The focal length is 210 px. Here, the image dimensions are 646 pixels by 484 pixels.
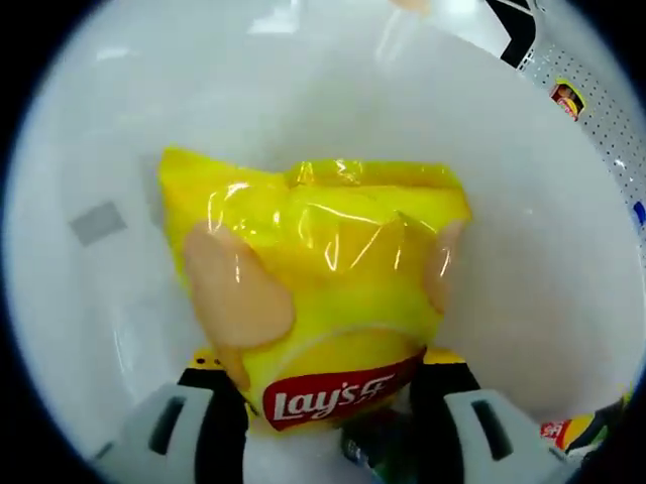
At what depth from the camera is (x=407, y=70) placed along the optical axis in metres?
0.081

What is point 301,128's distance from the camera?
11.3 centimetres

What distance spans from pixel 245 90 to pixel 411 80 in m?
0.089

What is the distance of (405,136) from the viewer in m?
0.097

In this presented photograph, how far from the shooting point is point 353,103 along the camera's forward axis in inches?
4.02

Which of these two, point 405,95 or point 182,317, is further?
point 182,317

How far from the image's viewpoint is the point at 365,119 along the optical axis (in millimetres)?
102

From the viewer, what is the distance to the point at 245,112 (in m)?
0.097

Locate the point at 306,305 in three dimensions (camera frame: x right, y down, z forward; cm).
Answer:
(-0.7, 1.7, 5.7)

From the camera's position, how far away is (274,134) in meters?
0.114

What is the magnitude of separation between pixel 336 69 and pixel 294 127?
45 mm

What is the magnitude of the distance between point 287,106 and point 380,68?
5.8 cm

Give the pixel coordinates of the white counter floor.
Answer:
(525, 292)

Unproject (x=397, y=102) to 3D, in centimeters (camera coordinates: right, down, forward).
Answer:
(3.4, -7.5, 9.3)

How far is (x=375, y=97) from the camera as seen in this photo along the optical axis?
0.096 metres

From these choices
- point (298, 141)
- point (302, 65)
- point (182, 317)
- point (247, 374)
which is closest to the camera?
point (247, 374)

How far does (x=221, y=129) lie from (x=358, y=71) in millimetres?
85

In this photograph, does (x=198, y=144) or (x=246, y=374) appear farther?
(x=198, y=144)
